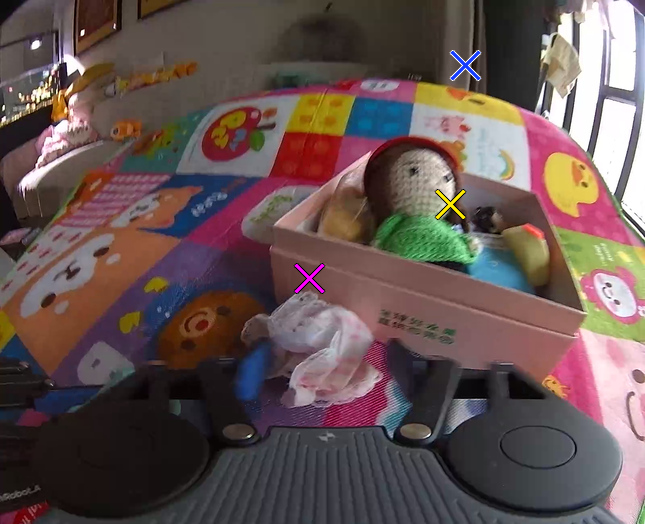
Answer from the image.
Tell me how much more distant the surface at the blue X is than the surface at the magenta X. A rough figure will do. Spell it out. forty-two centimetres
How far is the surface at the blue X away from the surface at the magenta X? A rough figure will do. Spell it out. eighty-one centimetres
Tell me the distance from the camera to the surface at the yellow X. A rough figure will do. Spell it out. twenty centimetres
